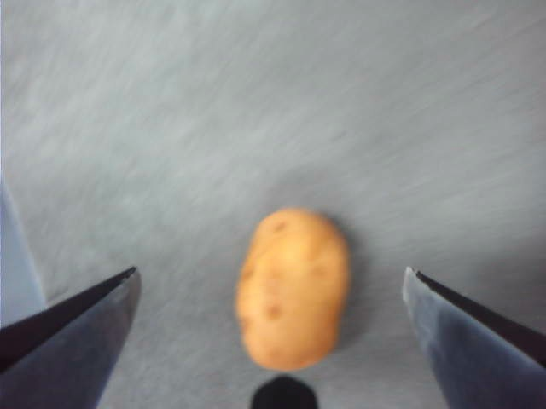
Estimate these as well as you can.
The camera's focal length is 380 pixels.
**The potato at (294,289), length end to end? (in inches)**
3.6 in

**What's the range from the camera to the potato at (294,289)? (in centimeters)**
20.1 cm

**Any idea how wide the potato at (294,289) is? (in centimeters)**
6.1 cm

